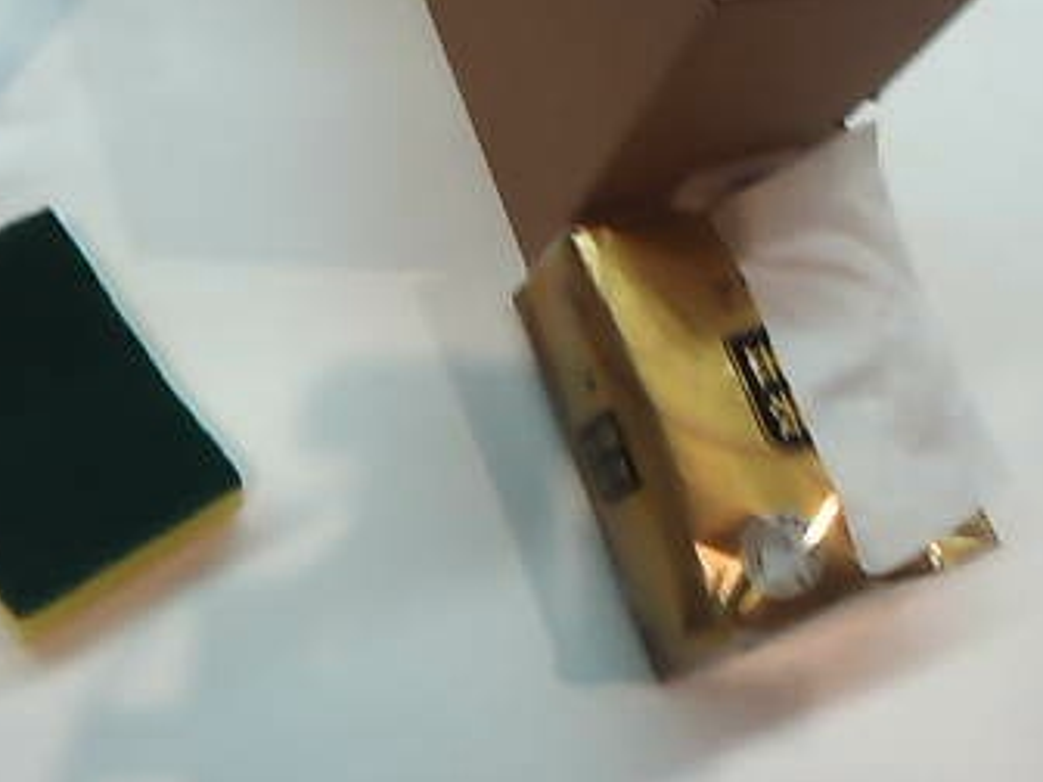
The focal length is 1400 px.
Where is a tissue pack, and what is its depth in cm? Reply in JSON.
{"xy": [715, 494], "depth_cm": 40.3}
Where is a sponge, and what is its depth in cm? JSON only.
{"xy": [57, 445], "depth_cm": 38.7}
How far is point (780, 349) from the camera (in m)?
0.42
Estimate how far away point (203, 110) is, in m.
0.47
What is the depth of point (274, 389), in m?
0.44
